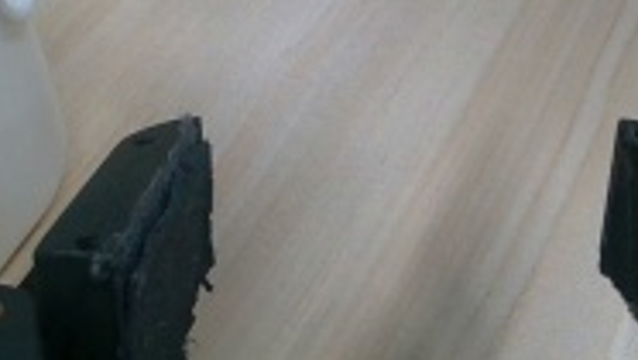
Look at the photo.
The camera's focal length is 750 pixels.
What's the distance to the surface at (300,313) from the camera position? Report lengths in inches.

The surface at (300,313) sits about 6 in away.

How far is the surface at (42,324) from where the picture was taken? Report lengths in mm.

Looks like 70 mm.

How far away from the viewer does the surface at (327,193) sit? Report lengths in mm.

That's 156 mm.

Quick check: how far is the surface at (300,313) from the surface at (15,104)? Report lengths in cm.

That's roughly 6 cm.

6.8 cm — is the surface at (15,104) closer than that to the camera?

no

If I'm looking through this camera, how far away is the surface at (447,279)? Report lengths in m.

About 0.15 m from the camera.

